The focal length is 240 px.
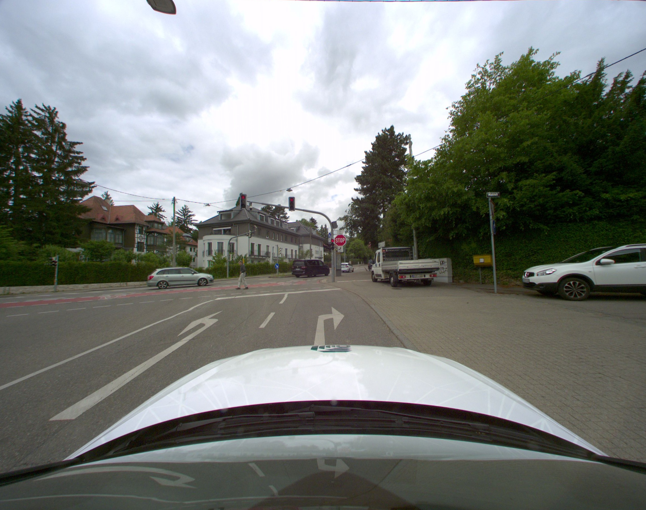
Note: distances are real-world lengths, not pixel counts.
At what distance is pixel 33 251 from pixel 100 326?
35.2m

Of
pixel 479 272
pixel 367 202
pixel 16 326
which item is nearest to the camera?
pixel 16 326

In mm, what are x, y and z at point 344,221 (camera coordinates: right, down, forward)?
(2021, -3817, 28659)

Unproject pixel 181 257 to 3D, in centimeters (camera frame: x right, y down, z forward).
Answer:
(-2422, 62, 3994)

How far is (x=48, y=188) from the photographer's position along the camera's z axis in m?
30.6

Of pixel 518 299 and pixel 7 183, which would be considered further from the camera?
pixel 7 183

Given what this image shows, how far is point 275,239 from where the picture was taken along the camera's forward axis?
52.6m

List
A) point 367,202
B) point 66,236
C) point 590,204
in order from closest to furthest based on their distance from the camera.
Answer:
point 590,204, point 367,202, point 66,236

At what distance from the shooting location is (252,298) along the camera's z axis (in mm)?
9852

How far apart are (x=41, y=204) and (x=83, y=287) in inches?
605

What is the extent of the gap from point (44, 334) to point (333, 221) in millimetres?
14895

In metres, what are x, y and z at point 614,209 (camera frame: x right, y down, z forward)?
(10.47, -1.59, 8.81)

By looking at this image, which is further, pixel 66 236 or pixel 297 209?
pixel 66 236

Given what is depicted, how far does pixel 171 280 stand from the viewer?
1672 centimetres

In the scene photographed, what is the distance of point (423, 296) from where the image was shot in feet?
28.9

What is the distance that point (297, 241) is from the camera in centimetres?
6273

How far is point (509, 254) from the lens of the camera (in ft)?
37.4

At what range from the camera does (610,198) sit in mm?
8798

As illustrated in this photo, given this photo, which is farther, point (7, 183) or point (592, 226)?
point (7, 183)

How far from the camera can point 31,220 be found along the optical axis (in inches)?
1192

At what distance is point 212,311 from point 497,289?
34.1 feet

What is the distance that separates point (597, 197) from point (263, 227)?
4573 cm

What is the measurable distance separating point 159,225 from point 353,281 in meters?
53.3
